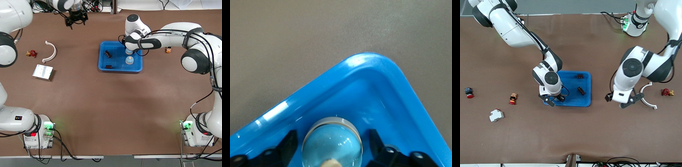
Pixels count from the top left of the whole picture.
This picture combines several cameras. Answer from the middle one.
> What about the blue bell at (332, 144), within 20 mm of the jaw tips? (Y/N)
N
